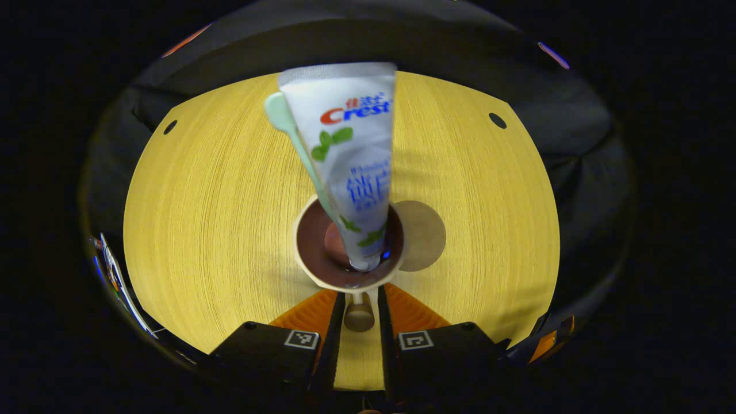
> In the actual world, the surface at column 408, row 319 is how far from the surface at column 337, row 296?
A) 51 millimeters
B) 28 millimeters
C) 15 millimeters
A) 51 millimeters
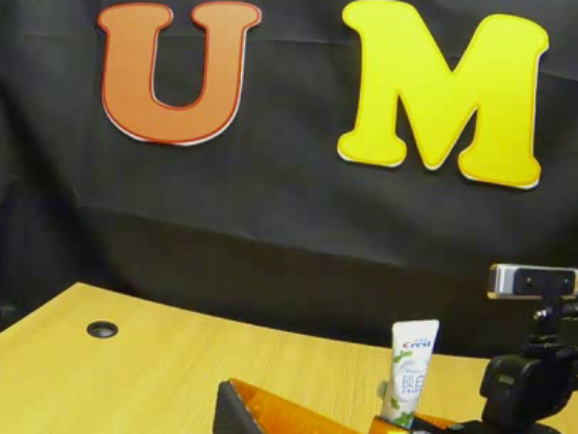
> In the actual world, the surface at column 3, row 175 is how far from the surface at column 170, row 166?
A) 335 millimeters
B) 199 millimeters
A) 335 millimeters
